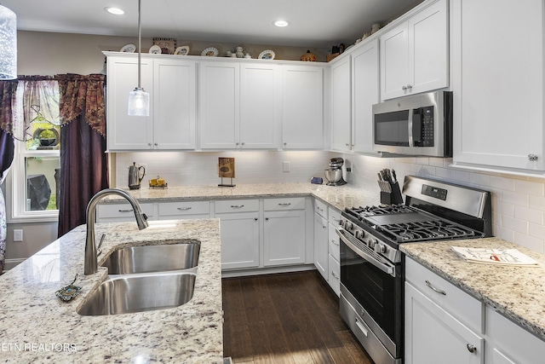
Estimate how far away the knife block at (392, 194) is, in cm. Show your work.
Opposite edges: (387, 181), (387, 204)
Real size ≈ 19.4 cm
Size in pixels = 204 - 181 = 23 px
Focal length ≈ 340 px
Depth = focal length * real size / size in pixels = 340 * 19.4 / 23 = 286.8 cm
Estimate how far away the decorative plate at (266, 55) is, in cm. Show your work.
Opposite edges: (258, 54), (275, 55)
Real size ≈ 19.4 cm
Size in pixels = sqrt((275 - 258)^2 + (55 - 54)^2) = 17 px
Depth = focal length * real size / size in pixels = 340 * 19.4 / 17 = 388.0 cm
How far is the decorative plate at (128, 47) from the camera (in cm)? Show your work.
Opposite edges: (120, 48), (136, 50)
Real size ≈ 17.2 cm
Size in pixels = sqrt((136 - 120)^2 + (50 - 48)^2) = 16 px
Depth = focal length * real size / size in pixels = 340 * 17.2 / 16 = 365.5 cm
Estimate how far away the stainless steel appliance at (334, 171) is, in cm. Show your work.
Opposite edges: (335, 157), (335, 186)
Real size ≈ 33.6 cm
Size in pixels = 186 - 157 = 29 px
Depth = focal length * real size / size in pixels = 340 * 33.6 / 29 = 393.9 cm
